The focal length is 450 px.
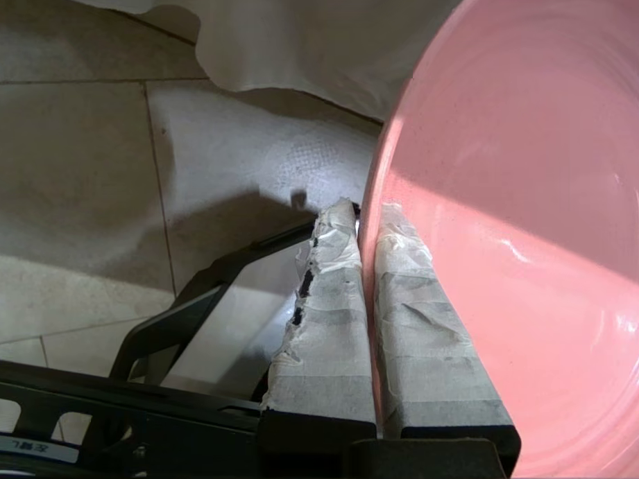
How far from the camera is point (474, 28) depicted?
146mm

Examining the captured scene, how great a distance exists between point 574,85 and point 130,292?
63.2 cm

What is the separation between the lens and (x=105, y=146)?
620mm

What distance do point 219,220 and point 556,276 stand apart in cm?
56.9

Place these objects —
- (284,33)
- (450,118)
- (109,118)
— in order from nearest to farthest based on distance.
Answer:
(450,118) → (284,33) → (109,118)

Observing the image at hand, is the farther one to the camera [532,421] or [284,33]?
[284,33]

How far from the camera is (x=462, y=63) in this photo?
149 millimetres

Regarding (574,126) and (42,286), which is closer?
(574,126)

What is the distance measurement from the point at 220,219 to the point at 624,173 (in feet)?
1.89

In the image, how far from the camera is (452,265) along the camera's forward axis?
16.2 centimetres

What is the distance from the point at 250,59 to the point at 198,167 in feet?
0.98

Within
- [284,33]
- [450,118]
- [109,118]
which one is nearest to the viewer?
[450,118]

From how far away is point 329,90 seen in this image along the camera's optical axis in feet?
1.48

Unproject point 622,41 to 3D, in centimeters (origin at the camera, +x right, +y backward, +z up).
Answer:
(11.0, -16.3, 7.2)

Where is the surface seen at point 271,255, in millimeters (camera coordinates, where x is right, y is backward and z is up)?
(-49, -466, -16)

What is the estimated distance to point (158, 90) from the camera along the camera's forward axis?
0.63 metres

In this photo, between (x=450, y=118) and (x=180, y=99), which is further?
(x=180, y=99)

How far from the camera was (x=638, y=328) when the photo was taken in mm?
187

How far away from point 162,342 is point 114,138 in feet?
1.04

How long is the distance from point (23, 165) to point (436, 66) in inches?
24.28

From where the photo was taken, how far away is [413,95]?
128 millimetres

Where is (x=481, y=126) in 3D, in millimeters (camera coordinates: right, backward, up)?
(57, -159, 40)

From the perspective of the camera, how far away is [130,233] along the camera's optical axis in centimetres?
64.8
